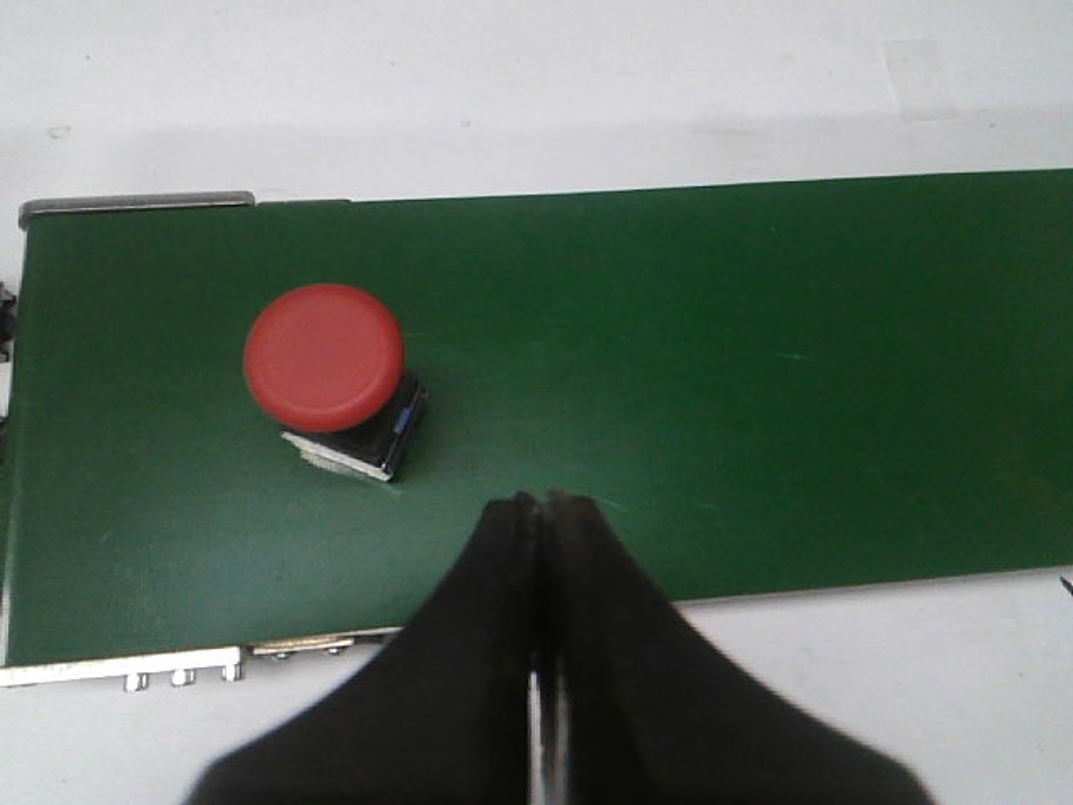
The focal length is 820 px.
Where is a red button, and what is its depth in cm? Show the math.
Location: (326, 351)
Edge pixels: (245, 358), (403, 358)
Span in pixels = 403 − 245 = 158 px
Physical span ≈ 3.8 cm
Distance from the camera = focal length × physical span / span in pixels = 820 × 3.8 / 158 = 19.7 cm
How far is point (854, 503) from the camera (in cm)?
27.8
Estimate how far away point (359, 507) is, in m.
0.27
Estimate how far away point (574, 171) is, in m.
0.39
